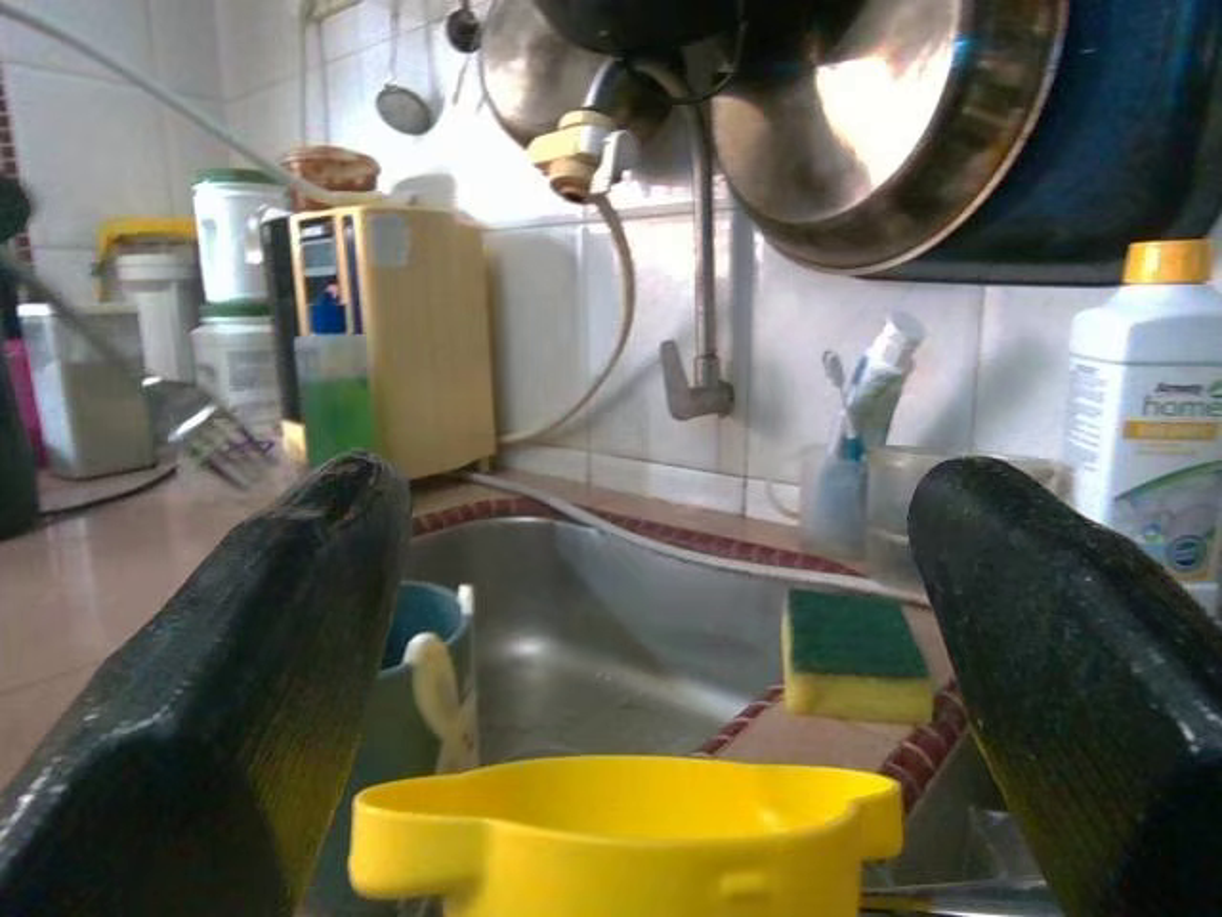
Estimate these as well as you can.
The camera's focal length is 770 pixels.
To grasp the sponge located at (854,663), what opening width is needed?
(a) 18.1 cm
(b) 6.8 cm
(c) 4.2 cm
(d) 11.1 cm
b

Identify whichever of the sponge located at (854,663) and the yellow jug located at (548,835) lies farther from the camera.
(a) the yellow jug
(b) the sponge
b

